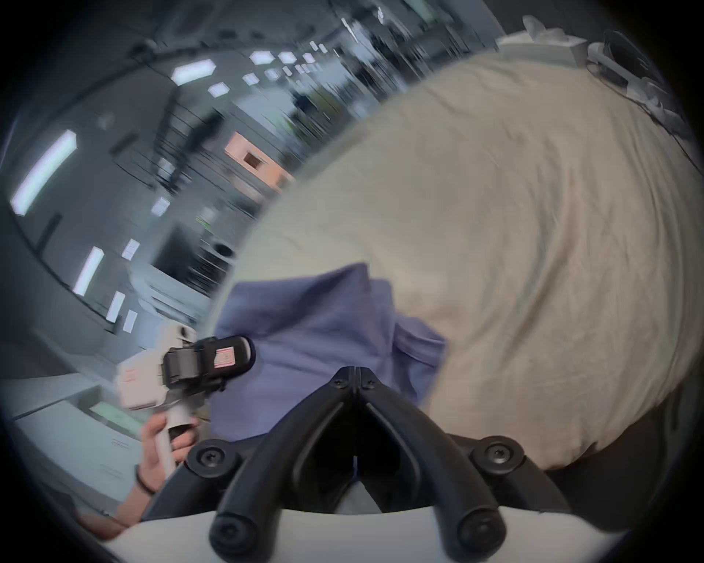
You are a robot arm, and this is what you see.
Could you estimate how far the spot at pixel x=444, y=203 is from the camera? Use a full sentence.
The range from the camera to the spot at pixel x=444, y=203 is 0.230 m.
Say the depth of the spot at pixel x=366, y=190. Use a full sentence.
The distance between the camera and the spot at pixel x=366, y=190 comes out to 0.381 m.
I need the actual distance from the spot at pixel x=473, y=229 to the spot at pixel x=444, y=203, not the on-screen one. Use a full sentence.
The segment joining the spot at pixel x=473, y=229 and the spot at pixel x=444, y=203 has a length of 0.060 m.
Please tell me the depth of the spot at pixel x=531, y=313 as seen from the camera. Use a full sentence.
The z-distance from the camera to the spot at pixel x=531, y=313 is 0.119 m.
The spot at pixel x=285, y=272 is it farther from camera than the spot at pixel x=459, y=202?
yes
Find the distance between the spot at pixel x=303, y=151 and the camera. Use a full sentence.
The spot at pixel x=303, y=151 lies at roughly 5.708 m from the camera.
